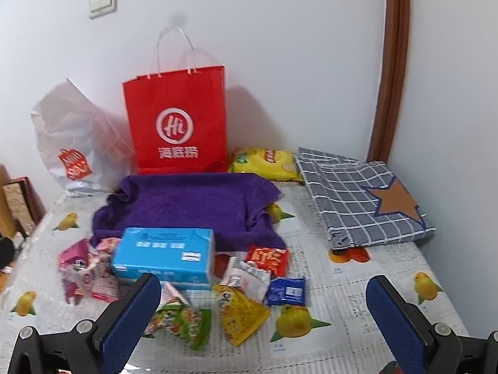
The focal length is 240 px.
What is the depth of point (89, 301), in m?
0.298
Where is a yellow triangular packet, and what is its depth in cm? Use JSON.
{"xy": [241, 315], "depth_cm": 28.8}
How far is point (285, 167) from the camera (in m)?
0.598
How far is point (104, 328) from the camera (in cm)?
6.2
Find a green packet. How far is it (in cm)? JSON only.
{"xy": [180, 323], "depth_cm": 26.0}
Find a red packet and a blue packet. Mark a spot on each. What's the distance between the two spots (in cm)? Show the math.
Red packet: at (267, 260), depth: about 37.4 cm
Blue packet: at (286, 291), depth: about 33.3 cm
Gap across the image: about 4.7 cm
Depth gap = 37.4 - 33.3 = 4.1 cm
Total distance = sqrt(gap across the image^2 + depth gap^2) = sqrt(4.7^2 + 4.1^2) = 6.2 cm
